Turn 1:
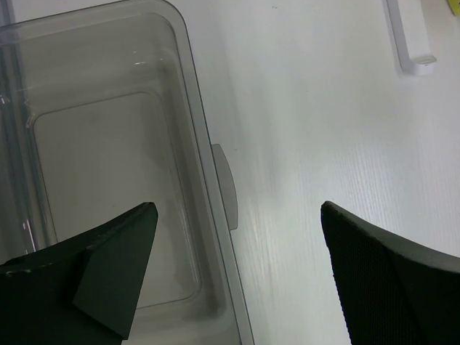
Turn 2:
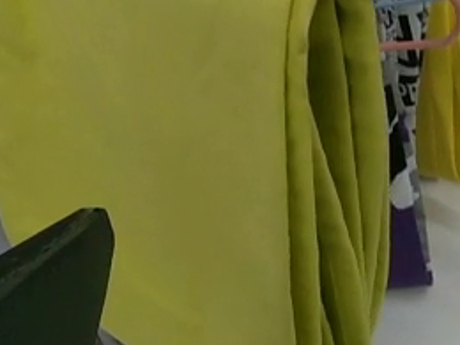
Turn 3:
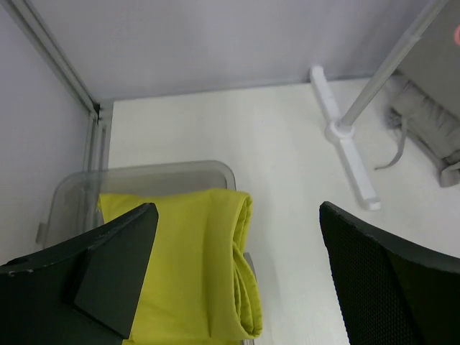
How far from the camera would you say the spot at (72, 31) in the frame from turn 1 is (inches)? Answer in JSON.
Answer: {"estimate_in": 12.0}
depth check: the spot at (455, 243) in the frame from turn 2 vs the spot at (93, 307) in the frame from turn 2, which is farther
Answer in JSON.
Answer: {"estimate": "spot at (455, 243) in the frame from turn 2"}
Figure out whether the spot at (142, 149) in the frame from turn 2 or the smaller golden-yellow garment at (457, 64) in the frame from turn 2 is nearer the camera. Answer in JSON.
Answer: {"estimate": "spot at (142, 149) in the frame from turn 2"}
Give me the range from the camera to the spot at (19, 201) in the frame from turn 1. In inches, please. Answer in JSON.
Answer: {"estimate_in": 14.8}
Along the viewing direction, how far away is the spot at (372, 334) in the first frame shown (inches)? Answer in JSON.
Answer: {"estimate_in": 3.6}
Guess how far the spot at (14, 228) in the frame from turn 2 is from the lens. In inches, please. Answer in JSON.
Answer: {"estimate_in": 15.2}
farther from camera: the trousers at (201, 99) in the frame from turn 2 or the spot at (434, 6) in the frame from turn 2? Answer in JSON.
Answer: {"estimate": "spot at (434, 6) in the frame from turn 2"}
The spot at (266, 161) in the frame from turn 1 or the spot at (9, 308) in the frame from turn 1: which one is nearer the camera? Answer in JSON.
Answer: {"estimate": "spot at (9, 308) in the frame from turn 1"}
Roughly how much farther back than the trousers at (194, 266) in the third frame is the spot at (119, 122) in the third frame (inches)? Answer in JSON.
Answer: {"estimate_in": 8.2}
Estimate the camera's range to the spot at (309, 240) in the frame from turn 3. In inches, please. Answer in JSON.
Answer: {"estimate_in": 20.6}
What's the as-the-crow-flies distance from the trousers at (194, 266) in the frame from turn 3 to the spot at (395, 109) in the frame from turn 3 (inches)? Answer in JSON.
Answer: {"estimate_in": 21.0}
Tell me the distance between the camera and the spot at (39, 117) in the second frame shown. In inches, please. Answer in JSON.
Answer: {"estimate_in": 13.0}
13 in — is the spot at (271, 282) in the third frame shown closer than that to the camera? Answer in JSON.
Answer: {"estimate": false}
